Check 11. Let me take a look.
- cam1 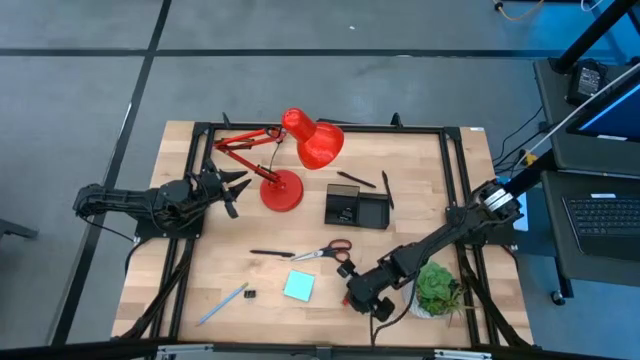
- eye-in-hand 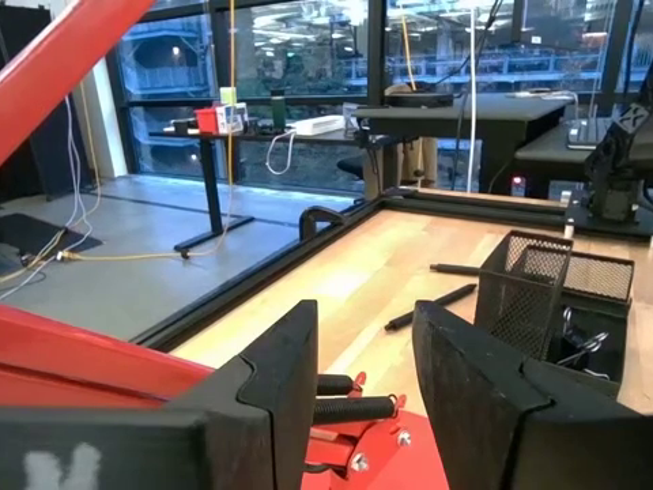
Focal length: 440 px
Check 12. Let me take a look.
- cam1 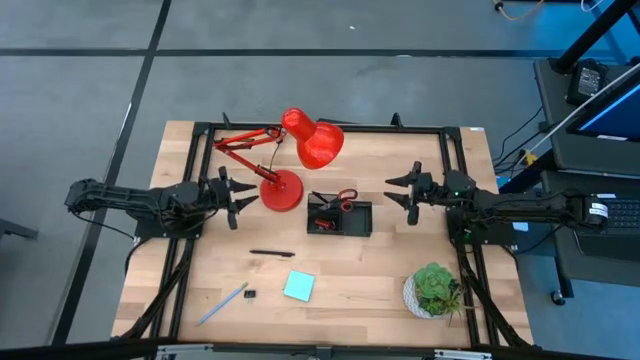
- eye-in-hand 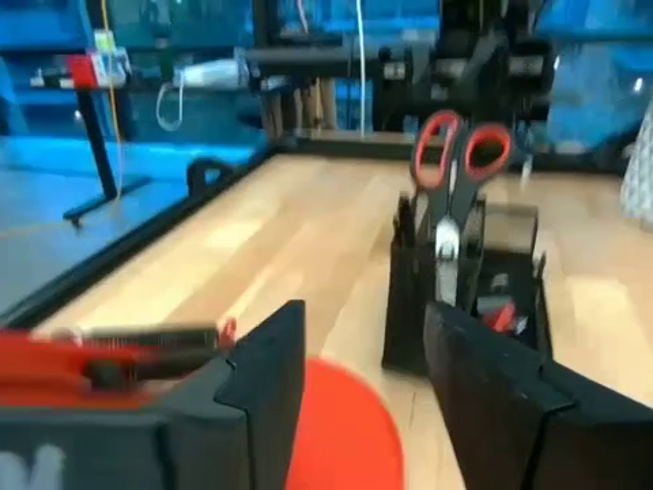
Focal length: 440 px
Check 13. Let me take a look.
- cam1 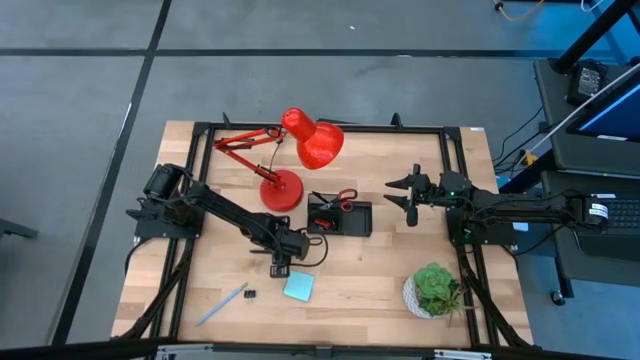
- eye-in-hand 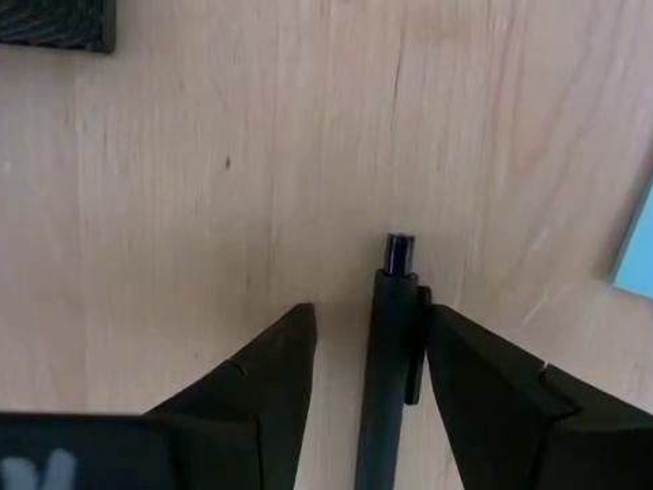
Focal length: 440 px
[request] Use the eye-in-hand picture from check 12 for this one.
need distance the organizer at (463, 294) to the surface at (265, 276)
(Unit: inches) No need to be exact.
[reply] 8 inches
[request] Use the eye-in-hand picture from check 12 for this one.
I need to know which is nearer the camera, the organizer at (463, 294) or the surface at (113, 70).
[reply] The organizer at (463, 294)
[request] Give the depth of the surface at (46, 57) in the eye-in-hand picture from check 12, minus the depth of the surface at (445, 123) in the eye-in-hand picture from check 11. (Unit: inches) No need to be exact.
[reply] 107 inches
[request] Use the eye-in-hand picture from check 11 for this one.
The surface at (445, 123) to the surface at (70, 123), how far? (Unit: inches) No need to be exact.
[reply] 148 inches
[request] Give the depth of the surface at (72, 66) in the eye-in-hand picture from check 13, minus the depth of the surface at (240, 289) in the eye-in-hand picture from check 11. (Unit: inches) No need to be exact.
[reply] -16 inches
